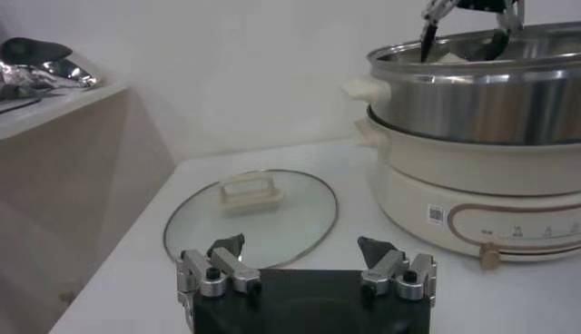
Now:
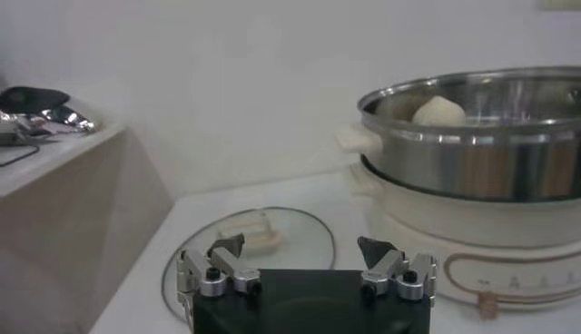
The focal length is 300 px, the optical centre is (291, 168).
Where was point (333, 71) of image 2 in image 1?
[342, 32]
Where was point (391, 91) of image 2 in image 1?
[402, 48]
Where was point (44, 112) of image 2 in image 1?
[46, 65]
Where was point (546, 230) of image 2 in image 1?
[555, 177]
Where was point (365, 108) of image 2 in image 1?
[375, 58]
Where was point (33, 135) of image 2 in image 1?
[35, 88]
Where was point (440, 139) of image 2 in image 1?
[453, 80]
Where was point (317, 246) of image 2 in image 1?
[319, 204]
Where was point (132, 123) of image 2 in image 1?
[136, 82]
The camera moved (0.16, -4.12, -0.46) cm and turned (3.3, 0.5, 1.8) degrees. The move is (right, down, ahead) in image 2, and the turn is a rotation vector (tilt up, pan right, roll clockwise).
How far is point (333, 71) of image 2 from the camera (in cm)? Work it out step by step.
Match in image 1: (342, 32)
Lens distortion: small
Corrected for the turn = (342, 32) rotated by (-3.3, -0.5, -1.8) degrees = (334, 51)
Shift in y = 51 - 71 = -20 px
Pixels from centre = 51 - 168 = -117 px
Depth = (focal length * move down - pixels from centre * move ahead) / shift = (300 * (-4.12) - (-117) * (-0.46)) / (-20) = (-1236 - 53.82) / (-20) = -1289.82 / (-20) = 64.5 cm
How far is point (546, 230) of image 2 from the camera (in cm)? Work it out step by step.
Match in image 1: (555, 177)
Lens distortion: small
Corrected for the turn = (555, 177) rotated by (-3.3, -0.5, -1.8) degrees = (551, 186)
Shift in y = 186 - 230 = -44 px
Pixels from centre = 186 - 168 = 18 px
Depth = (focal length * move down - pixels from centre * move ahead) / shift = (300 * (-4.12) - 18 * (-0.46)) / (-44) = (-1236 - (-8.28)) / (-44) = -1227.72 / (-44) = 27.9 cm
